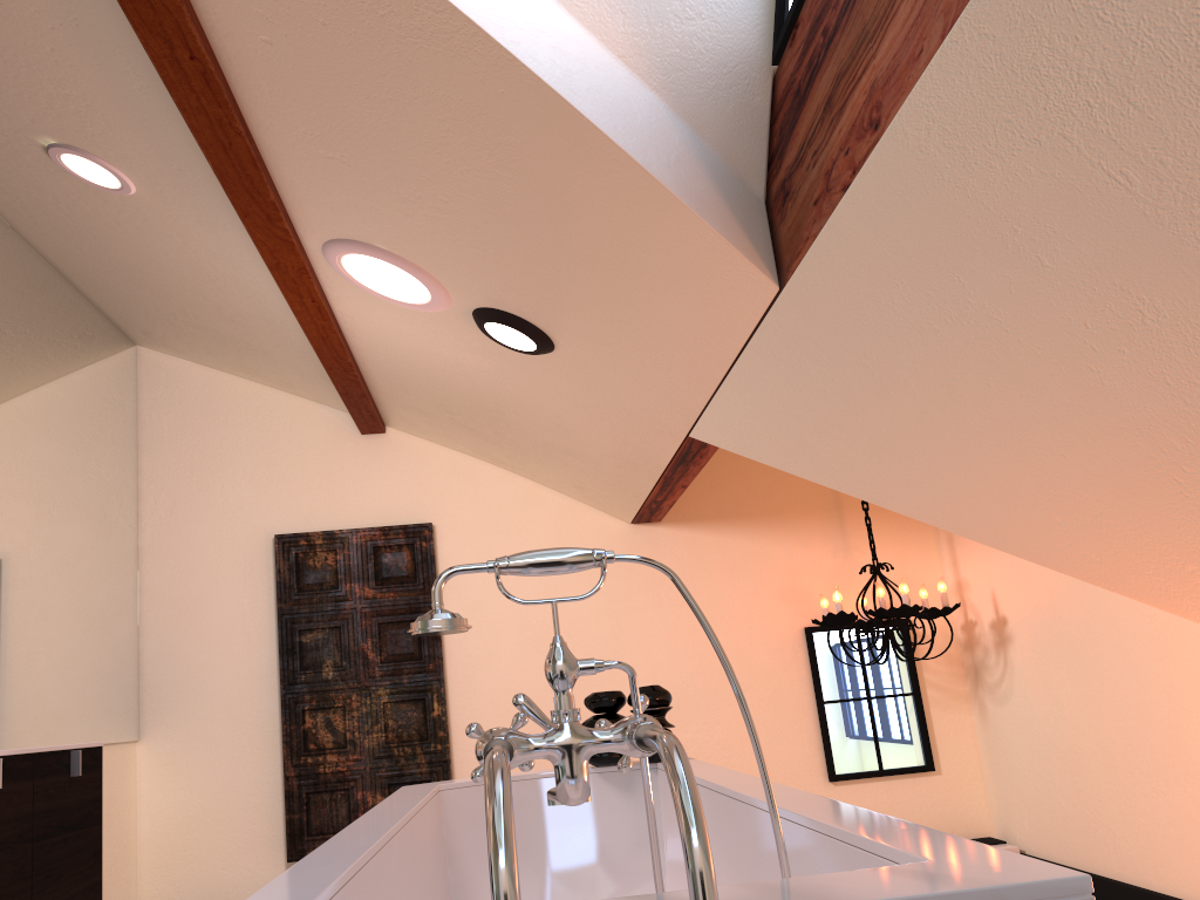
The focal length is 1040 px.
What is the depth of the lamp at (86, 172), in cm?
270.0
